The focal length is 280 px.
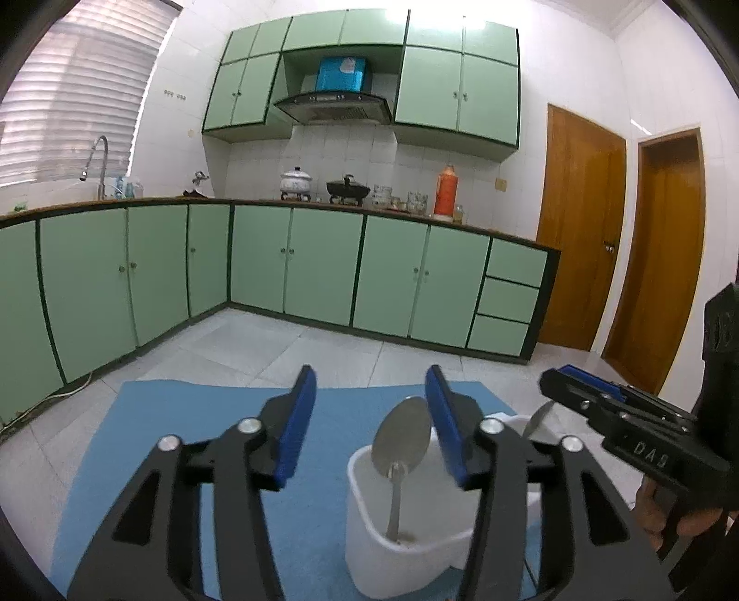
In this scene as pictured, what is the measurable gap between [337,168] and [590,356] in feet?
8.88

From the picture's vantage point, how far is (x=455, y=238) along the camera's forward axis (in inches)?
59.86

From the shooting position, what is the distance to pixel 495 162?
5.971 feet

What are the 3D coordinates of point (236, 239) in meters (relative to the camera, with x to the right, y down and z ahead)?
(-0.930, -0.447, 1.766)

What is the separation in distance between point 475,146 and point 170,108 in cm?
218.4

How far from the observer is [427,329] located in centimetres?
170.4

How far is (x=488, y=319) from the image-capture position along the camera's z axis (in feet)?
5.30

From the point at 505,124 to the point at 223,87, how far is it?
211.9cm

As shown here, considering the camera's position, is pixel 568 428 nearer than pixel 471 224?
Yes

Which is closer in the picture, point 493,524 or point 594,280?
point 493,524

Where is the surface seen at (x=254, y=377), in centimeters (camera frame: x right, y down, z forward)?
(-53.9, 33.5, 120.1)

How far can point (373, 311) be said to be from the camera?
68.31 inches

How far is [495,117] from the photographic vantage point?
1.35 m

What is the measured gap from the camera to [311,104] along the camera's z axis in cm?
152.6

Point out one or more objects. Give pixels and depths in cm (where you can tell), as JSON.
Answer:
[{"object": "blue mat", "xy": [185, 416], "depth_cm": 26.6}, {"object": "white plastic utensil holder", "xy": [384, 560]}, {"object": "metal spoon", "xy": [400, 439], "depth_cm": 12.1}, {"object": "tiled floor", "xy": [277, 342], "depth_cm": 156.2}]

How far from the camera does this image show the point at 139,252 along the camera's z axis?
1001mm

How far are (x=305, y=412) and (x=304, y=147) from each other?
239.9 cm

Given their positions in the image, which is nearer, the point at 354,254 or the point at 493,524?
the point at 493,524
